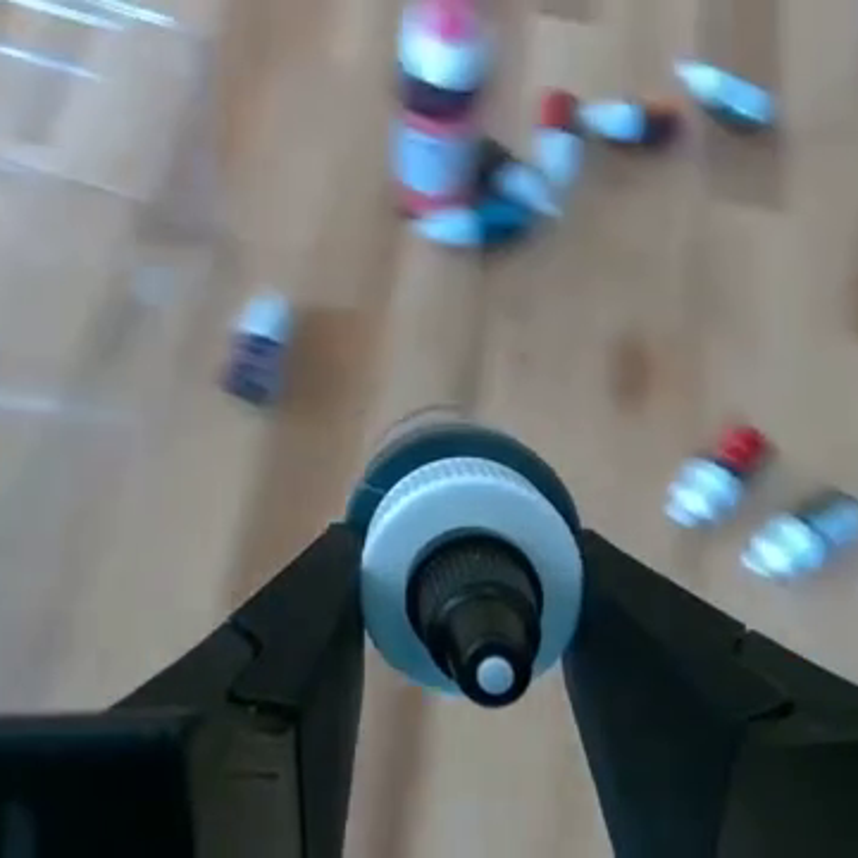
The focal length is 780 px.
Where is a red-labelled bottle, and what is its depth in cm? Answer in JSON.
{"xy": [442, 36], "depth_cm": 27.2}
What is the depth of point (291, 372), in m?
0.334
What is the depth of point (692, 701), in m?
0.070
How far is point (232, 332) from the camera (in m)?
0.340
